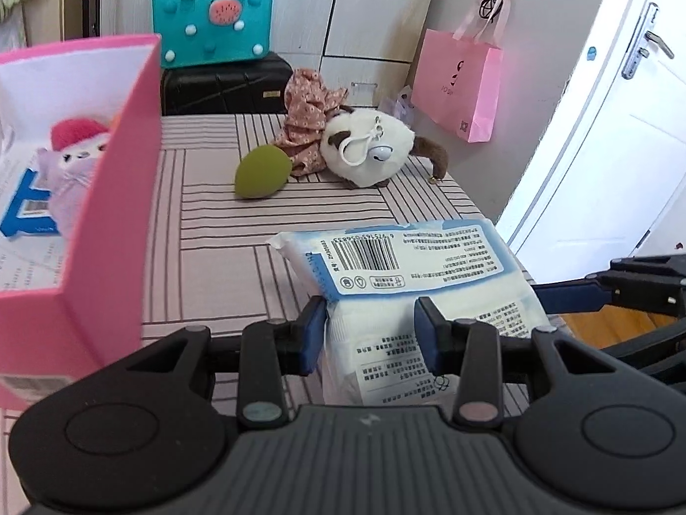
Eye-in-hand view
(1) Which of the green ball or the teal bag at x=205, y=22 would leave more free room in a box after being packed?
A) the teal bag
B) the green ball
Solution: B
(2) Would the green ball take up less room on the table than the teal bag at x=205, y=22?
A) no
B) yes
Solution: B
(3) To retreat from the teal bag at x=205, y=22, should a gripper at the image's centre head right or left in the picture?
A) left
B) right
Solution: B
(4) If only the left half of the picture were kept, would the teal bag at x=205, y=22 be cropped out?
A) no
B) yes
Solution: A
